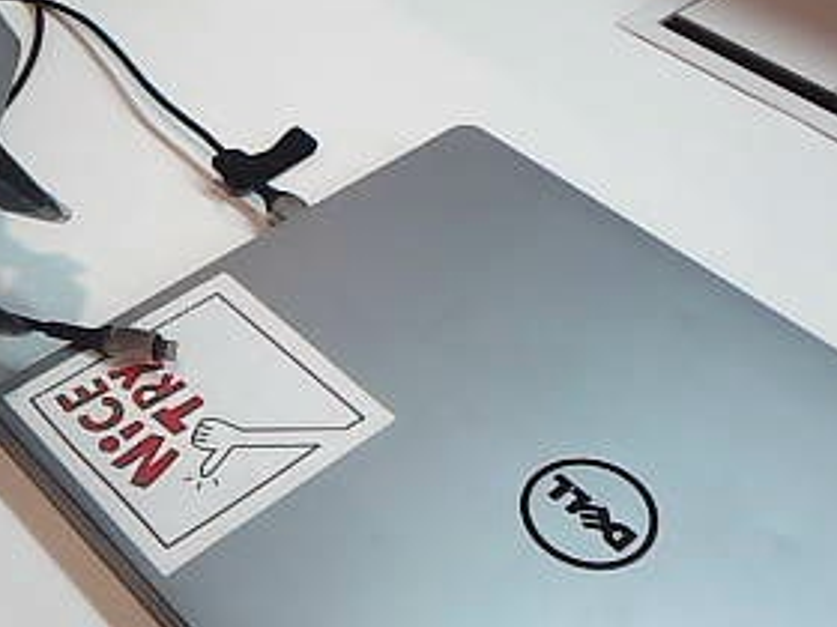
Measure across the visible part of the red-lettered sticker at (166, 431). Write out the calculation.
Real size ≈ 8.9 cm
Endpoints: (83, 488), (303, 339)
Size in the image = √((303 - 83)² + (488 - 339)²) = 266 px
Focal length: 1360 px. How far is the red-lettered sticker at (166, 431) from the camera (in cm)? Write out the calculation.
Depth = focal length · real size / size in the image = 1360 · 8.9 / 266 = 45.5 cm
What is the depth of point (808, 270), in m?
0.51
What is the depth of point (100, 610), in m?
0.40
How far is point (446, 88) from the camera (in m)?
0.60
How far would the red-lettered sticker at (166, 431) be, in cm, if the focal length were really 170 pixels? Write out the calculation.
Depth = focal length · real size / size in the image = 170 · 8.9 / 266 = 5.7 cm
